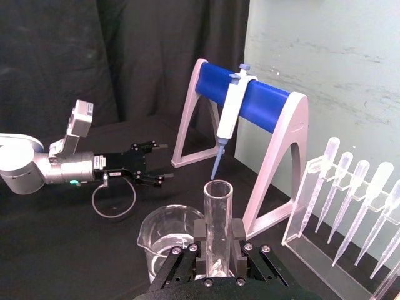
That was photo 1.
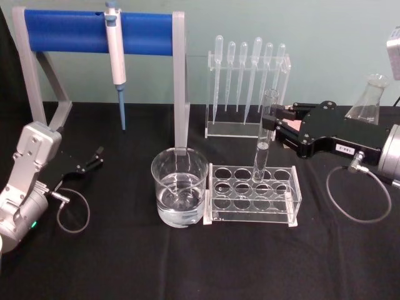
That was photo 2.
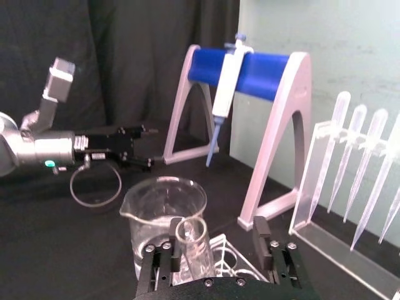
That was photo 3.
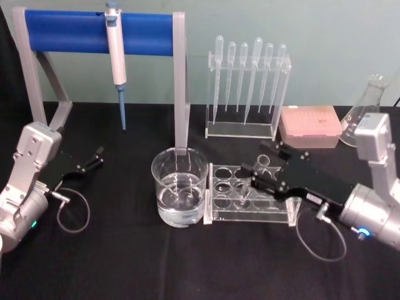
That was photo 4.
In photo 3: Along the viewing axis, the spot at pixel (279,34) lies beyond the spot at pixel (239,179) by 23.0 cm.
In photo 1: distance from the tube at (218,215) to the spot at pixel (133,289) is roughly 32.7 cm
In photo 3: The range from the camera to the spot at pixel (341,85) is 67.8 cm.
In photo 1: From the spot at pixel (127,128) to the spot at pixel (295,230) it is 63.9 cm.
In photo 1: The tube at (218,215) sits 14.2 cm from the camera.
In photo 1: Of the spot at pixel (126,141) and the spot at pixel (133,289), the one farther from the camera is the spot at pixel (126,141).
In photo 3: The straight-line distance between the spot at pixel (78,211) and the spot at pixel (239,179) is 33.8 cm.
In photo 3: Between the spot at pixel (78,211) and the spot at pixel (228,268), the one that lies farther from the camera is the spot at pixel (78,211).
